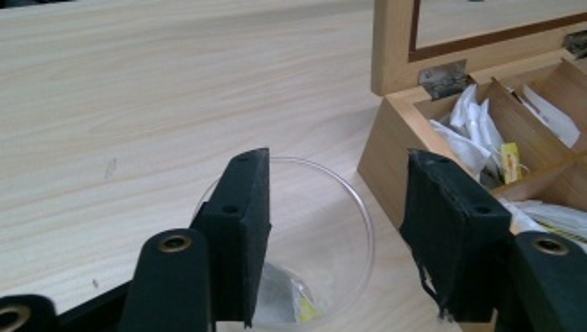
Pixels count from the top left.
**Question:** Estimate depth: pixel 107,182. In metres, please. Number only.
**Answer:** 0.264

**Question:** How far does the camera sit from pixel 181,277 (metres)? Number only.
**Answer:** 0.063

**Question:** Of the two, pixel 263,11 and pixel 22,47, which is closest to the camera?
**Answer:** pixel 22,47

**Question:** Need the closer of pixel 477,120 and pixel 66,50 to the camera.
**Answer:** pixel 477,120

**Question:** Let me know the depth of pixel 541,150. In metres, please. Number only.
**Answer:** 0.227

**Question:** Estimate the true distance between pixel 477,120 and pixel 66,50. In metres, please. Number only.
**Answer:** 0.338

